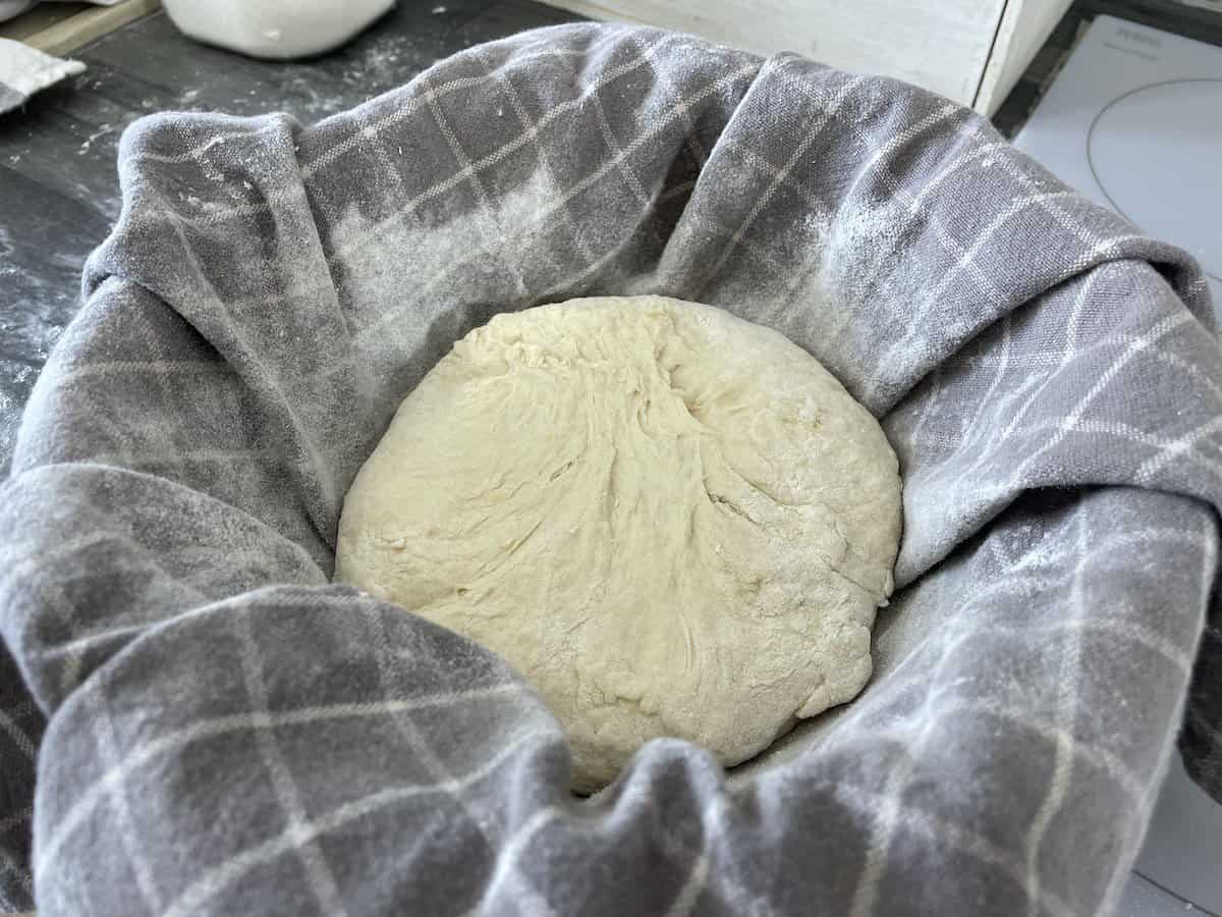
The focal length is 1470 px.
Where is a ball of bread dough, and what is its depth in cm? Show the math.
Location: (640, 521)
Edges: (380, 447), (888, 589)
Span in pixels = sqrt((888 - 380)**2 + (589 - 447)**2) = 527 px
Real span ~ 16.5 cm
Depth = focal length * real span / span in pixels = 1470 * 16.5 / 527 = 46.0 cm
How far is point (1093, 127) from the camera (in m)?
0.584
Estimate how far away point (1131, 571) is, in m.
0.367
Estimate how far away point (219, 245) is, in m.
0.450
